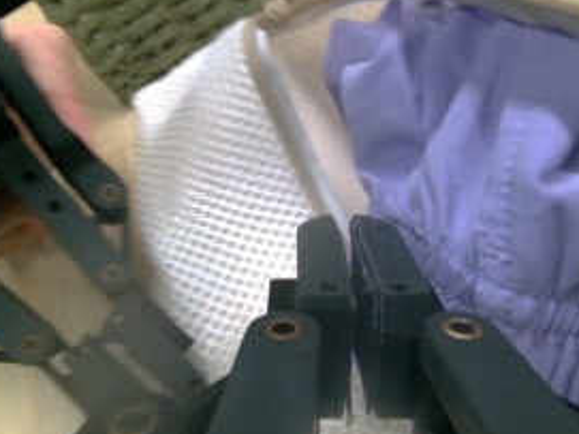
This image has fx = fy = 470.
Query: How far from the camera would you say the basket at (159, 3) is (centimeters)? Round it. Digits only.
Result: 23
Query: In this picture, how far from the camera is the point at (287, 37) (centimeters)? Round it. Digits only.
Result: 17
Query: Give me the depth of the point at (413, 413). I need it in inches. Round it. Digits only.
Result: 3
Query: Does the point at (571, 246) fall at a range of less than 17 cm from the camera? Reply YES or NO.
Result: YES.
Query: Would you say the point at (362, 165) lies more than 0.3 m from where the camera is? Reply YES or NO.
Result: NO.
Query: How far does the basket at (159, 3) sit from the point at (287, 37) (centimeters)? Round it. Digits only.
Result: 9
